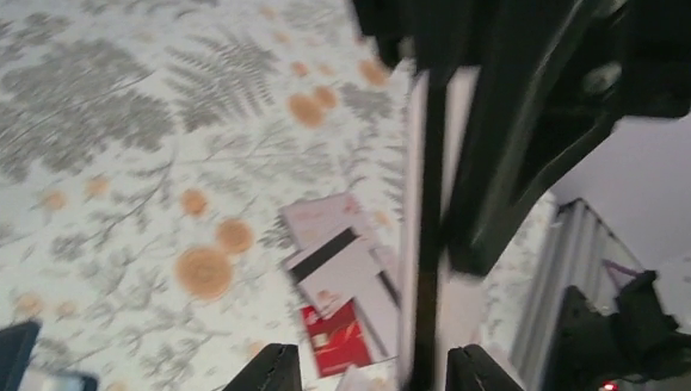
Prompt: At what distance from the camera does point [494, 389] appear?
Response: Around 73 millimetres.

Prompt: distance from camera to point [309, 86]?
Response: Around 544 millimetres.

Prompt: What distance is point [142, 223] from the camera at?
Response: Around 356 millimetres.

